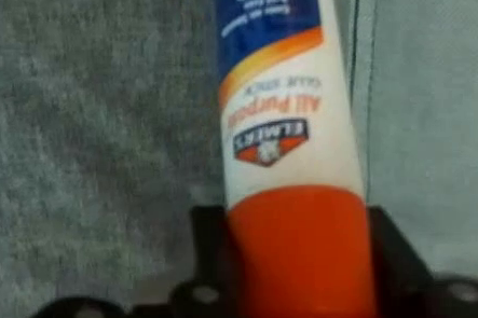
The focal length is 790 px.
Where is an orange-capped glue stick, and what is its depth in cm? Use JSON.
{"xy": [292, 169], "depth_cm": 15.1}
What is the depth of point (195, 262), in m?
0.143
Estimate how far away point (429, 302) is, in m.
0.125
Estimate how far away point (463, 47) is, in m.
0.266
